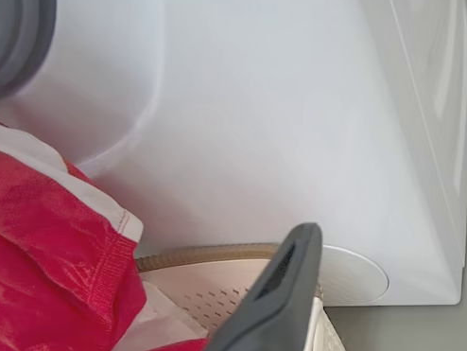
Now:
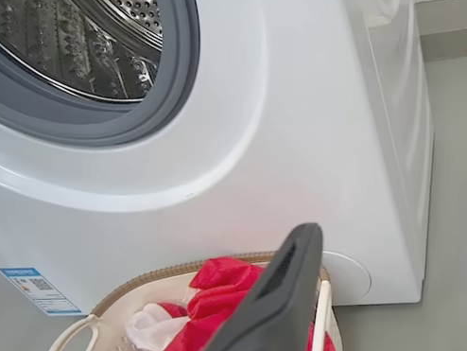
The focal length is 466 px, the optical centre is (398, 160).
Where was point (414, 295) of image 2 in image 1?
[449, 293]
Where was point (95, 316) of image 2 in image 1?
hidden
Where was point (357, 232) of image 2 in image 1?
[362, 219]
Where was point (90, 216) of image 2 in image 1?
out of view
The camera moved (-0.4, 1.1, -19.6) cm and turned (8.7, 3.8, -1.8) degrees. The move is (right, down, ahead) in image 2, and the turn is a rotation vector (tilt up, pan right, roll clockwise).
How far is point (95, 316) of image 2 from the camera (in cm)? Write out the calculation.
Same point in image 1: hidden, so can't triangulate
Estimated depth ≈ 51.7 cm
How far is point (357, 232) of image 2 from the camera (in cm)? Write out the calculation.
Same point in image 1: (362, 219)
Lens distortion: small
Corrected for the turn = (362, 219) rotated by (-8.7, -3.8, 1.8) degrees = (326, 292)
Disparity in y = 292 - 232 = 60 px
Pixels from centre = 292 - 160 = 132 px
Depth = (focal length · move down - pixels from centre · move ahead) / disparity = (466 · 1.1 - 132 · (-19.6)) / 60 = (512.6 - (-2587.2)) / 60 = 3099.8 / 60 = 51.7 cm
